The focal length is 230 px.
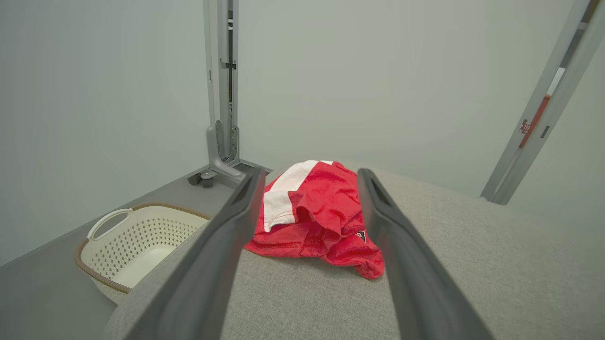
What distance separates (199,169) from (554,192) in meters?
1.222

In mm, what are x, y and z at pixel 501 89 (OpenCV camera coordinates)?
(547, -200, 612)

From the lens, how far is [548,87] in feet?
1.861

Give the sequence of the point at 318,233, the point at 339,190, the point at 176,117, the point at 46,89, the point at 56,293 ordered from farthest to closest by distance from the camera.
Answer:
1. the point at 176,117
2. the point at 56,293
3. the point at 46,89
4. the point at 339,190
5. the point at 318,233

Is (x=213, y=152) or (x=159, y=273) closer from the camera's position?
(x=159, y=273)

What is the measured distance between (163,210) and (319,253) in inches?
23.38

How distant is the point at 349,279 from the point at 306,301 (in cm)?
5.6

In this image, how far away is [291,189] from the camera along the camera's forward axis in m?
0.356

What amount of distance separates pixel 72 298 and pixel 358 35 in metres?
1.080

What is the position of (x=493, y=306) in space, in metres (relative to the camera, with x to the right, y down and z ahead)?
(0.210, 0.159, 0.241)

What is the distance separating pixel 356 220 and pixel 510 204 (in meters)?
0.712

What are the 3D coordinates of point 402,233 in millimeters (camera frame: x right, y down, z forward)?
(32, 23, 72)

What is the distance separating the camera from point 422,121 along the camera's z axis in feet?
2.392

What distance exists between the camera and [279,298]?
24.1 cm

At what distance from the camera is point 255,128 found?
3.340 feet

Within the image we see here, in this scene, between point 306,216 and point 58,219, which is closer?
point 306,216

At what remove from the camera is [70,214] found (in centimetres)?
58.4

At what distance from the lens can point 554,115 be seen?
1.896 ft

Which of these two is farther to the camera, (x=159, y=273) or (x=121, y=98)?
(x=121, y=98)

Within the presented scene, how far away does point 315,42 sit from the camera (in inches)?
30.52

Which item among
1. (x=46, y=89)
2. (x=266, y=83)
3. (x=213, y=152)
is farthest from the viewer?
(x=213, y=152)

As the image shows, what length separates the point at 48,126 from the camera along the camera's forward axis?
1.629ft

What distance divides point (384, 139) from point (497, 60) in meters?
0.366
